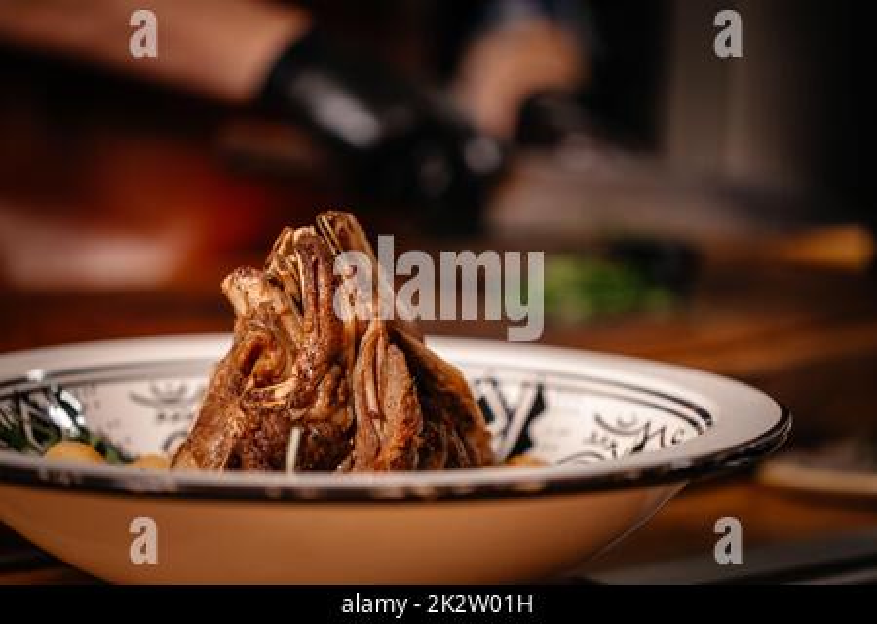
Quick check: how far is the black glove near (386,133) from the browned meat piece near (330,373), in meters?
Around 0.765 meters
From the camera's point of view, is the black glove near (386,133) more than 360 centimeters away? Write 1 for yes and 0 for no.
0
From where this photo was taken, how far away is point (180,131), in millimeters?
Around 1717 millimeters
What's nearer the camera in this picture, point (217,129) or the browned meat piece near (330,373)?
The browned meat piece near (330,373)
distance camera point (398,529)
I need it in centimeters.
Around 67.3 centimeters
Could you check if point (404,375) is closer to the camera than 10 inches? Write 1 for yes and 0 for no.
0
